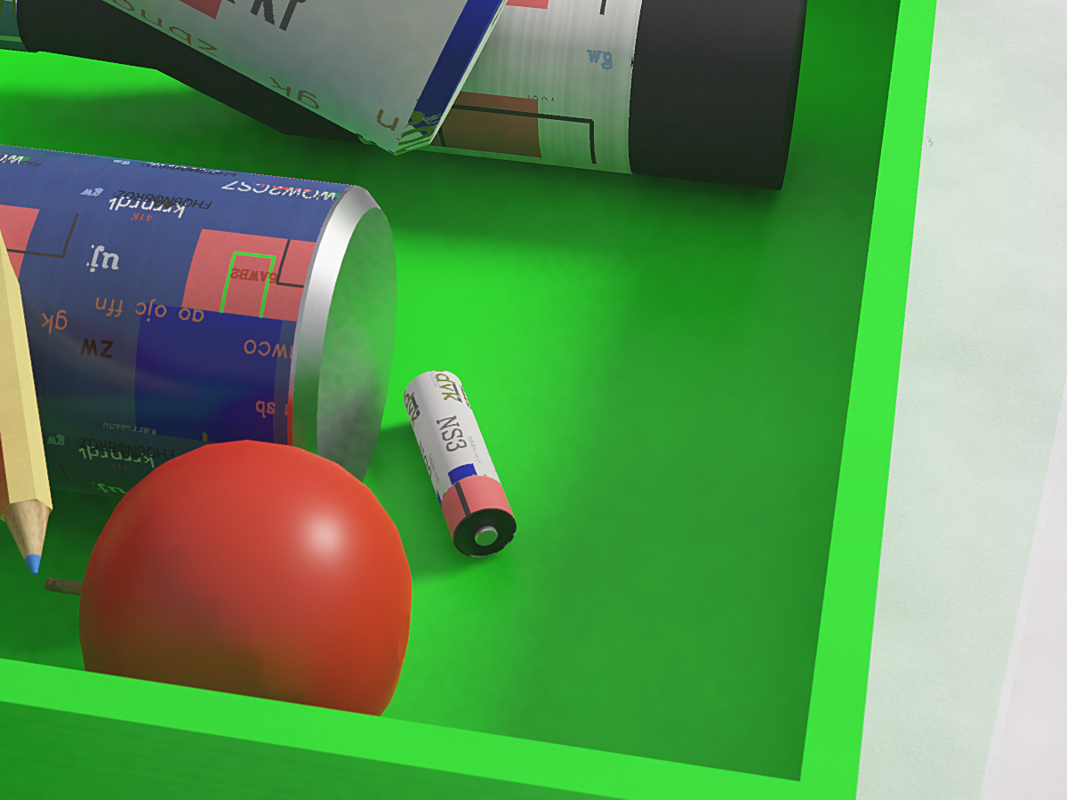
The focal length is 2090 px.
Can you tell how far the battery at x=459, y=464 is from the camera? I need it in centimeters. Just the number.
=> 46.1
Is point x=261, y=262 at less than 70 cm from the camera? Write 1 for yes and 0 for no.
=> 1
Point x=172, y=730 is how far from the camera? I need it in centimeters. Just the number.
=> 32.5
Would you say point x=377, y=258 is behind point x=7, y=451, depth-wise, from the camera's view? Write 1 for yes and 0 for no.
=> 1
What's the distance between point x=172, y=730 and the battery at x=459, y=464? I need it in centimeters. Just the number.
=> 14.6
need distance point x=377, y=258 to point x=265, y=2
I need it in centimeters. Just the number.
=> 6.2
